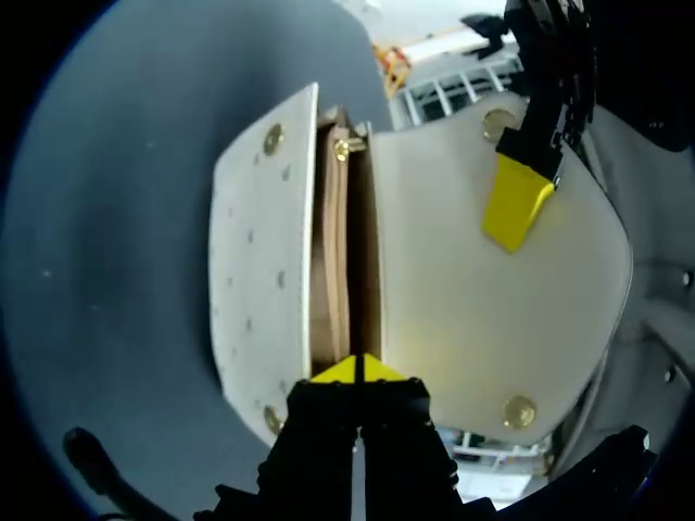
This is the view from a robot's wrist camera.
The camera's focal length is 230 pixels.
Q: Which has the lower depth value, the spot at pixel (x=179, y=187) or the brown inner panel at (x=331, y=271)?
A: The brown inner panel at (x=331, y=271).
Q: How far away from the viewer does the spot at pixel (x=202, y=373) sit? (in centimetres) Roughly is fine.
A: 14 cm.
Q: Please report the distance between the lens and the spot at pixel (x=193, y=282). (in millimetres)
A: 148 mm.
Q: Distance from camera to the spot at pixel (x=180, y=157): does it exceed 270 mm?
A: No.
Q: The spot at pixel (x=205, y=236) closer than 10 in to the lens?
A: Yes.
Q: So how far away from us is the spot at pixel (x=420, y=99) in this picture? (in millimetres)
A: 2889 mm.
